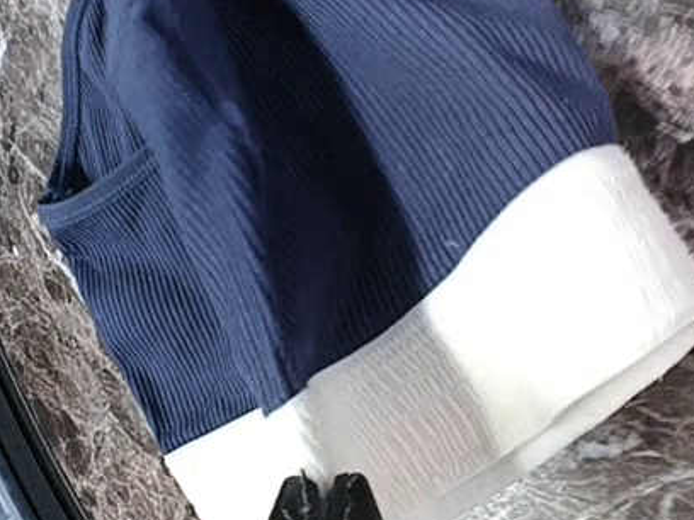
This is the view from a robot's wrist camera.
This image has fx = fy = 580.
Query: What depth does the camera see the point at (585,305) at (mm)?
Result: 94
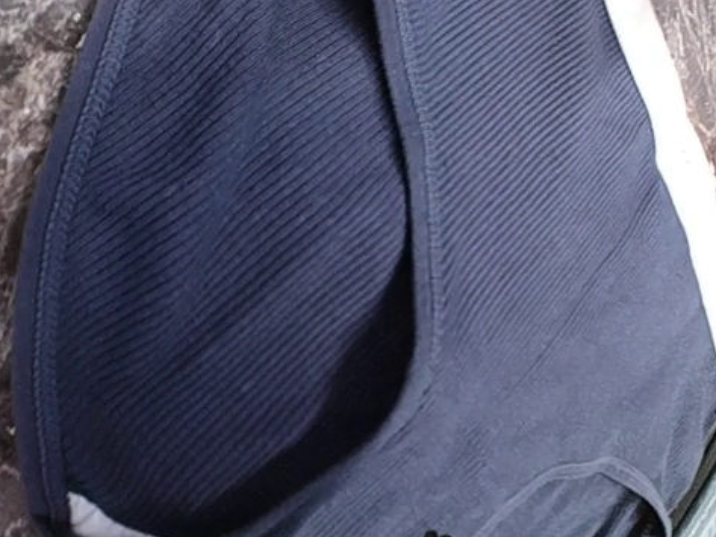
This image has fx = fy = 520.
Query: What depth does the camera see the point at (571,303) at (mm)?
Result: 147
